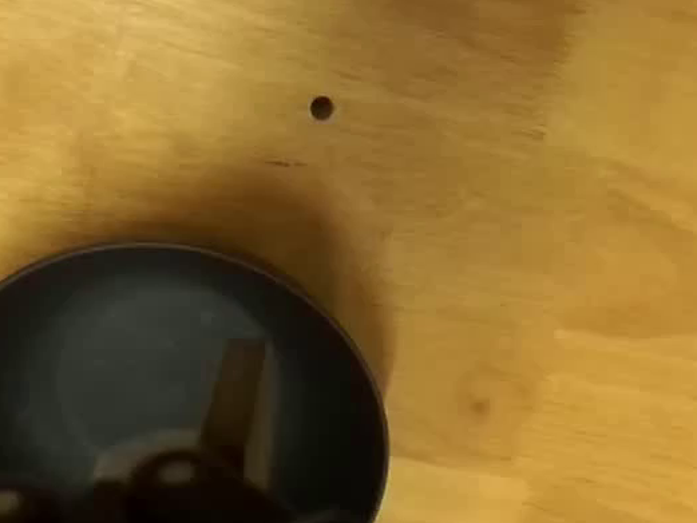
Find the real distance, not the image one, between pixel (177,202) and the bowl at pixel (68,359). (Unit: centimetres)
That's roughly 8.0 centimetres.

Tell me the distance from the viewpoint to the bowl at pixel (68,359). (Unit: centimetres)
Around 40.3 centimetres.

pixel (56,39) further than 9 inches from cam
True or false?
True.

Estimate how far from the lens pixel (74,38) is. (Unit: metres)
Roughly 0.364 metres.

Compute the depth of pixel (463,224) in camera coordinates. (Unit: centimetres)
Pixel (463,224) sits about 40.0 centimetres away.

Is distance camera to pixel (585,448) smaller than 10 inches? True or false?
False.

